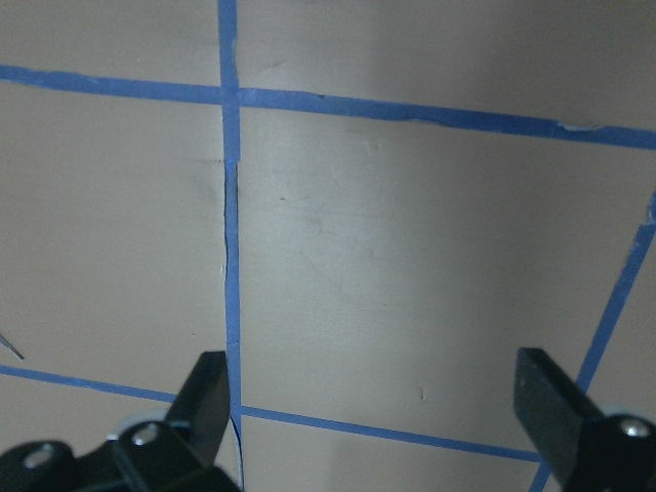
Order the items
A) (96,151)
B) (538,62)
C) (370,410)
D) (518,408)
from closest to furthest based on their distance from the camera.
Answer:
(518,408) < (538,62) < (96,151) < (370,410)

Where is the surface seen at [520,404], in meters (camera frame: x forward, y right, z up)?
(0.141, 0.054, -0.047)

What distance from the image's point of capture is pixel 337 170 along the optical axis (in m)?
0.275

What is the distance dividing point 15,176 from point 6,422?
243 millimetres

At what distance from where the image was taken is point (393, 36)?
24.0cm

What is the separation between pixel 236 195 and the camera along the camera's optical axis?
0.291 m

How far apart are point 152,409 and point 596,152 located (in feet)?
1.188

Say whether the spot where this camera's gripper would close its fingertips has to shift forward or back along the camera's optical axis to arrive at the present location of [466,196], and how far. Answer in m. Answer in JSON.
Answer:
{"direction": "forward", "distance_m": 0.112}

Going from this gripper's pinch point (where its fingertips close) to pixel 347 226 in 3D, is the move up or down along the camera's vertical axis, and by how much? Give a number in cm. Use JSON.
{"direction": "up", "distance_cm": 5.0}

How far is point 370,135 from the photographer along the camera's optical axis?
10.37 inches

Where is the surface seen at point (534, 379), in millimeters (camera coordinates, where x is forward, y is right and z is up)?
(130, 54, -37)

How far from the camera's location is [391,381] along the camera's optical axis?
338 millimetres

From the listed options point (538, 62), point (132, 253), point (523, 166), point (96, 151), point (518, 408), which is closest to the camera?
point (518, 408)

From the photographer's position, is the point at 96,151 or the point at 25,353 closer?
the point at 96,151

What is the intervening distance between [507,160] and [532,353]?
5.89 inches

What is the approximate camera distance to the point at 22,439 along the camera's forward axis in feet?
1.388

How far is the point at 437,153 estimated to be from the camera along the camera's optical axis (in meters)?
0.263

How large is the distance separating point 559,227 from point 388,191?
9.9 centimetres

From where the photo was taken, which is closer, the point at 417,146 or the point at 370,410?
the point at 417,146

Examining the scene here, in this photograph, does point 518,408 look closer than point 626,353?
Yes

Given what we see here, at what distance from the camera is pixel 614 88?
0.238 metres

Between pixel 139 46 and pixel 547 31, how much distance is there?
210 millimetres

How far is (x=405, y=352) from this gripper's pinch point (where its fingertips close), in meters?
0.173

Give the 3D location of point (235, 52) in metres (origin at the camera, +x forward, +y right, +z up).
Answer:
(0.254, -0.054, 0.102)

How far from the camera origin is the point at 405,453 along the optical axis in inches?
14.47

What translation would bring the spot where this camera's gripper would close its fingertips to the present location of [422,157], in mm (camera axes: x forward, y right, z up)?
(106, 36, 87)

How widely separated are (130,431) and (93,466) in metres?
0.010
